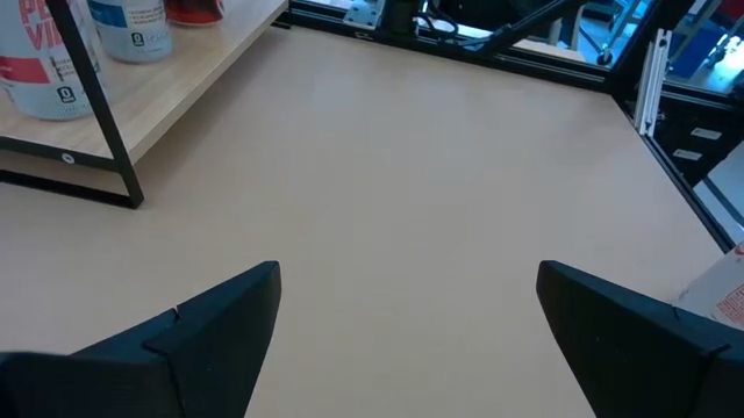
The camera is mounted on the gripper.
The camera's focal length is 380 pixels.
To point right at the red cola can, I need to shift 7.9 inches left and 4.6 inches up.
The camera is separated from the red cola can by 15.8 inches.
